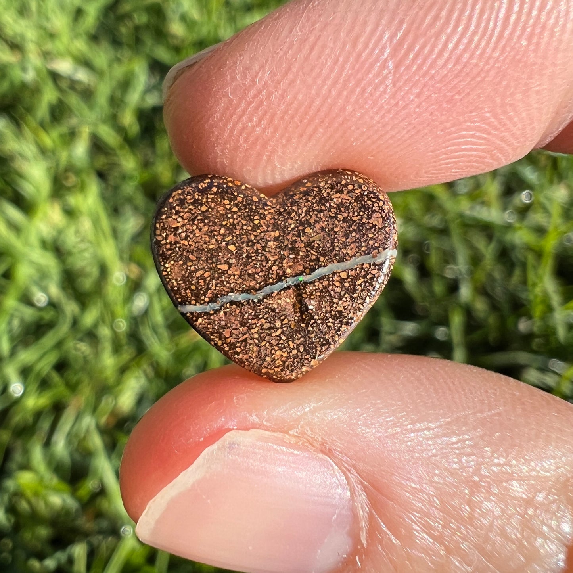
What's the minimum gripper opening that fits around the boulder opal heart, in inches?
0.6 in or so.

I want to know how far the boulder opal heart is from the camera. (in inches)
I'd say 2.3 in.

